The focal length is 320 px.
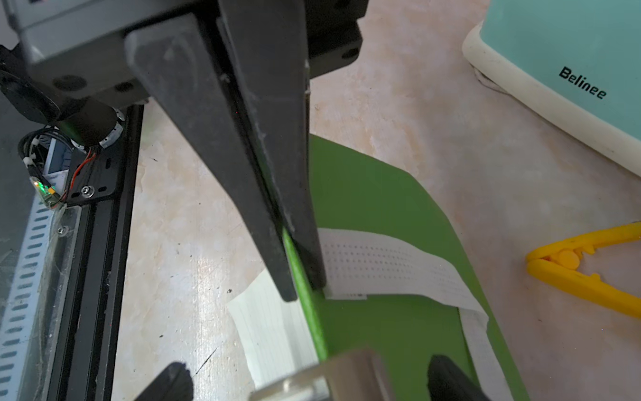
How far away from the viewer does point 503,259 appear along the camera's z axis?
319mm

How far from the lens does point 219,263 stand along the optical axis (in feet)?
1.119

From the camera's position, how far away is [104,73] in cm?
9.2

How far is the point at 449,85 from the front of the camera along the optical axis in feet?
1.368

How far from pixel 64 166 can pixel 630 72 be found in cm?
62.4

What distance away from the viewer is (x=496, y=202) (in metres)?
0.344

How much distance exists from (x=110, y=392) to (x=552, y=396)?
39.3 centimetres

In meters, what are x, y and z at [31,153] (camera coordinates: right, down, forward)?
(-0.388, -0.059, 0.413)

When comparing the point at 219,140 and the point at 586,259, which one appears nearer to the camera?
the point at 219,140

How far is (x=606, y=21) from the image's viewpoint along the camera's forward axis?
281 millimetres

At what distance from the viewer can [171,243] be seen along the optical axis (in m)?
0.356

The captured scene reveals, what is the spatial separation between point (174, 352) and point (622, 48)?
18.89 inches

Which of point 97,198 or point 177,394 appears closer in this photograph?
point 177,394

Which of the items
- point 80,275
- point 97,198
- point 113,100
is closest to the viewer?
point 113,100

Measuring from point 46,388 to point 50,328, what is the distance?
2.12 inches

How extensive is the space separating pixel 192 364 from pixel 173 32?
301 millimetres

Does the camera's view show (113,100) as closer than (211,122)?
No

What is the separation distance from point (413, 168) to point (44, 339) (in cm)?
42.6

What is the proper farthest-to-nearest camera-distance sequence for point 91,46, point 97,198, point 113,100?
1. point 97,198
2. point 113,100
3. point 91,46

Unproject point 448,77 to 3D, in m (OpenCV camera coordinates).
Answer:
(0.166, -0.150, 0.422)

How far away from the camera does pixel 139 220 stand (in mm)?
372

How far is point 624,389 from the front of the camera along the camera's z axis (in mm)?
269

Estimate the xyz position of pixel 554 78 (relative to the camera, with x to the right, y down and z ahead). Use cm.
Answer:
(24.5, -11.9, 34.2)
